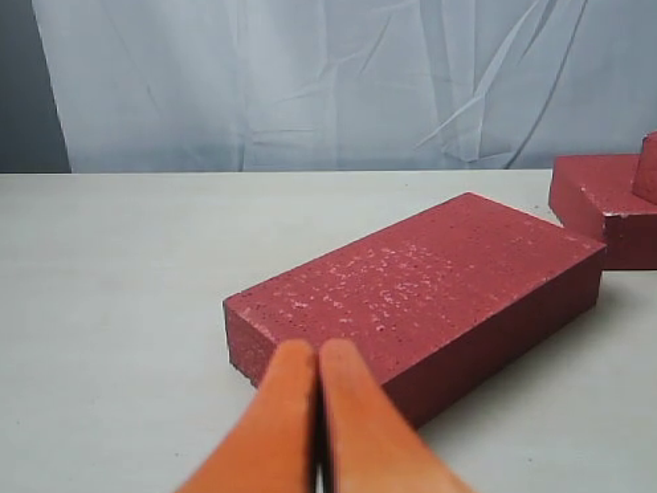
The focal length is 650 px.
**In this picture, how far from the camera is point (1, 21)? Reply in plain English.**
It's roughly 27.2 inches from the lens.

**what is distance of point (566, 151) to the camera
Reply in plain English.**
Roughly 28.7 inches.

**What's the range from the camera to the white curtain at pixel (354, 49)? Reply in plain English.**
The white curtain at pixel (354, 49) sits about 26.7 inches away.

